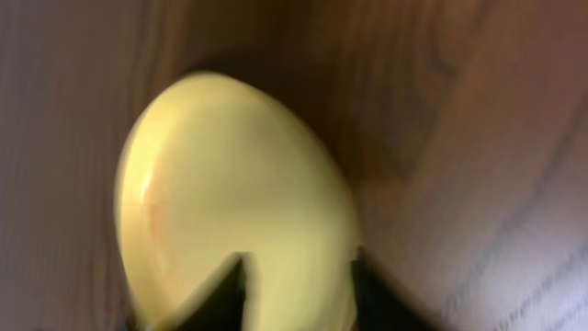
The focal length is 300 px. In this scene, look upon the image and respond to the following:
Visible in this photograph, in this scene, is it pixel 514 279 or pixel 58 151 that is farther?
pixel 58 151

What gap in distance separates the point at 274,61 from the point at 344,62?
4.6cm

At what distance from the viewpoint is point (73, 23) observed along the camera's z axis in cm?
27.0

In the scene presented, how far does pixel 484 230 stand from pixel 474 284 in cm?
2.8

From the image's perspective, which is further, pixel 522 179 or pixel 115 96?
pixel 115 96

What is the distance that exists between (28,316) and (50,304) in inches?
2.11

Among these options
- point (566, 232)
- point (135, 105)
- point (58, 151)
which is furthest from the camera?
point (58, 151)

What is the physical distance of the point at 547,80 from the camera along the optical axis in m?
0.13

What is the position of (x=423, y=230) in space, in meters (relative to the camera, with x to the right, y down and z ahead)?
(0.069, 0.035, 0.156)

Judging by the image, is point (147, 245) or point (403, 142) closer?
point (403, 142)

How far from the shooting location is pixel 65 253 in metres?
0.30

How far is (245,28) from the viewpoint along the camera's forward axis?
0.634ft

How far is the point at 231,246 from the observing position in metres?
0.20

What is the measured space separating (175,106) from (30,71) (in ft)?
0.74

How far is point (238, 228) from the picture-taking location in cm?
19.5

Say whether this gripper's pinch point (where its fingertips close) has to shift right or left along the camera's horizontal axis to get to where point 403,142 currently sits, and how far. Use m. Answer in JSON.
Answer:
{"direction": "right", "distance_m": 0.060}

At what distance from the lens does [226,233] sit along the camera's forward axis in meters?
0.20

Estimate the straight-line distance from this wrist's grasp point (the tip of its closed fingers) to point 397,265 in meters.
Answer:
0.09

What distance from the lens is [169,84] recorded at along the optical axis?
0.740 feet

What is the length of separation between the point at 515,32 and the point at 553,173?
2.57 inches

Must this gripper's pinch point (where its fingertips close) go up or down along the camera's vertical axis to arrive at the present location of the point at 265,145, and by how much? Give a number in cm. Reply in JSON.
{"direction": "up", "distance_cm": 4.6}

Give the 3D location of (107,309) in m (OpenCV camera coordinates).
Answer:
(-0.176, 0.139, 0.282)

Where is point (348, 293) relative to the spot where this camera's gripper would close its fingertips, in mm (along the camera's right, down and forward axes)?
(32, 37, 70)

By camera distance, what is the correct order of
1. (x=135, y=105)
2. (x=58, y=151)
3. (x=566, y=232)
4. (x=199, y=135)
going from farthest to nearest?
(x=58, y=151)
(x=135, y=105)
(x=199, y=135)
(x=566, y=232)

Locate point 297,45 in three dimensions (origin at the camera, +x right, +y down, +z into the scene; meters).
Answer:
(0.004, -0.071, 0.179)

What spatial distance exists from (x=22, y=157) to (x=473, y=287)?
434 millimetres

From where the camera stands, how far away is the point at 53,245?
12.36 inches
